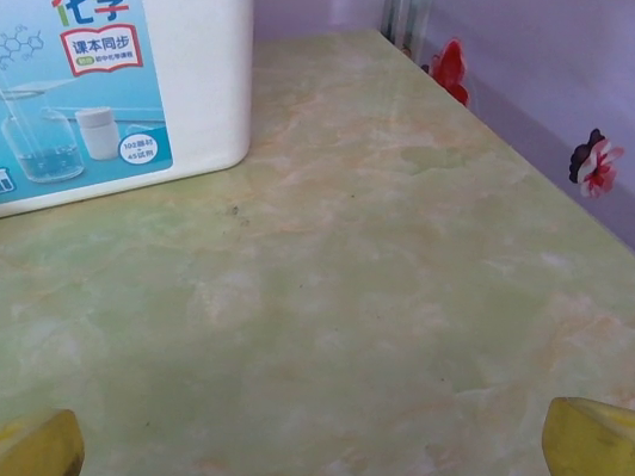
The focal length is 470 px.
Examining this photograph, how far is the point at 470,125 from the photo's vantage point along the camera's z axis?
0.33 m

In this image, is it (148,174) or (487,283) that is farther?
(148,174)

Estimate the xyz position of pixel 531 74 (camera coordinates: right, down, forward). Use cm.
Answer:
(16.6, -12.7, 36.5)

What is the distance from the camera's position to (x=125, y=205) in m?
0.25

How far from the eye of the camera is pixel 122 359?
184 millimetres

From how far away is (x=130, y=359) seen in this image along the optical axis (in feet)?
0.60

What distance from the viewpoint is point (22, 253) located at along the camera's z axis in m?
0.22

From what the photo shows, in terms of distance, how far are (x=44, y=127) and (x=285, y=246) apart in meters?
0.12

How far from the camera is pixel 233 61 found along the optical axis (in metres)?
0.22

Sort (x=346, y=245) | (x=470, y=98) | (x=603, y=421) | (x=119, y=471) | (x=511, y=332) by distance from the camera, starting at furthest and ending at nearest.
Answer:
(x=470, y=98)
(x=346, y=245)
(x=511, y=332)
(x=119, y=471)
(x=603, y=421)

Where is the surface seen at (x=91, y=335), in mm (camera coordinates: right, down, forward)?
(-95, 41, 191)

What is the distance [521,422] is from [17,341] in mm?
203

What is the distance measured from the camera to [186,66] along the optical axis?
21.4cm

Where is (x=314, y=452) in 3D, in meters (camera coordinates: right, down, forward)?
(-0.001, 0.076, 0.162)

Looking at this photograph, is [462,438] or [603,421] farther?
[462,438]

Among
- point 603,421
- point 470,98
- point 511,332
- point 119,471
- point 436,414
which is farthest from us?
point 470,98

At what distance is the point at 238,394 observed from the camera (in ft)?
0.58

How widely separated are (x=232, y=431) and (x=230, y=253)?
0.294 ft

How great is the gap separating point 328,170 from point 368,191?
30 mm

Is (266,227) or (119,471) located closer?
(119,471)

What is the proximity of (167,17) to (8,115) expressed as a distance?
81 mm

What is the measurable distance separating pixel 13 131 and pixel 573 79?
34.7 cm

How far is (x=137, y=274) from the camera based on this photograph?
216 mm
